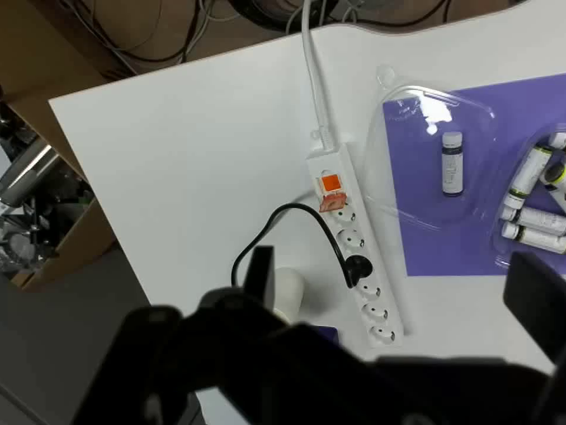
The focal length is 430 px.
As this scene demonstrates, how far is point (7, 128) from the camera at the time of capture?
106.6 cm

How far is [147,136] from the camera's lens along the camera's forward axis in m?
0.662

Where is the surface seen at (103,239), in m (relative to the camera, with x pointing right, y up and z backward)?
(-0.529, -0.082, -1.322)

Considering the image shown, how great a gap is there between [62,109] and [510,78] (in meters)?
0.630

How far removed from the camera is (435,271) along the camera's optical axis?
0.617m

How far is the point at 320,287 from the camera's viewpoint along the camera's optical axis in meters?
0.702

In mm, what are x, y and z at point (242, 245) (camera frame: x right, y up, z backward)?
(-66, -54, -709)

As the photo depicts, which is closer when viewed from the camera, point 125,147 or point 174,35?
point 125,147

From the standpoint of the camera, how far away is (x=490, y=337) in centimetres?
64.2

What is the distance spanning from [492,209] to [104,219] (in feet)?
3.318

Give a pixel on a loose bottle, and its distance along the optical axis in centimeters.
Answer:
(453,165), 51.2 centimeters

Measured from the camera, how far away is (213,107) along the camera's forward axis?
602mm

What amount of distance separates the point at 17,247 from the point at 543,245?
1187 millimetres

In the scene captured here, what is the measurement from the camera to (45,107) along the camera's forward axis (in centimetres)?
108.2

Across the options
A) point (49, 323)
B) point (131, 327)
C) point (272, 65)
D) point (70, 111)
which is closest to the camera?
point (131, 327)

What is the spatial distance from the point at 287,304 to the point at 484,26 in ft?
1.425

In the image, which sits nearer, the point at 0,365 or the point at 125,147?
the point at 125,147

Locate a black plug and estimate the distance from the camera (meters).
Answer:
[358, 268], 0.603 meters

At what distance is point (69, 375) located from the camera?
1.153 meters
